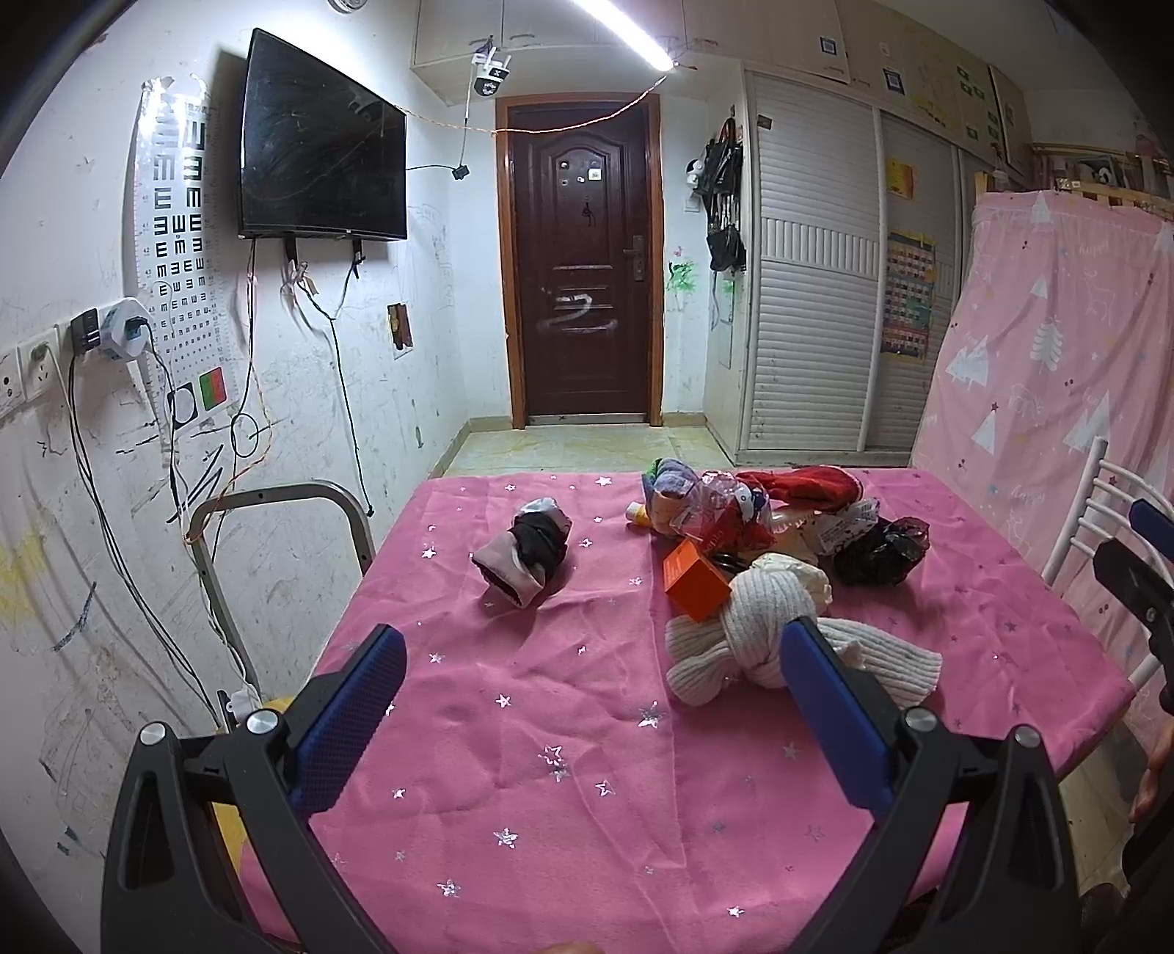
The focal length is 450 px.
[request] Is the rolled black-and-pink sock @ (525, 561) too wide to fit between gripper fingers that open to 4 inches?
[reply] No
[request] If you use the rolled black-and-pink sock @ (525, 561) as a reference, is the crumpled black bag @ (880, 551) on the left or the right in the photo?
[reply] Right
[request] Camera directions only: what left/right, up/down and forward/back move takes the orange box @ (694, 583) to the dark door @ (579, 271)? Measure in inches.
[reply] 4.1 inches to the left / 52.5 inches up / 82.5 inches forward
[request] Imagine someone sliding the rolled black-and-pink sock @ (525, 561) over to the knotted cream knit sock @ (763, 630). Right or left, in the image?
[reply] Right
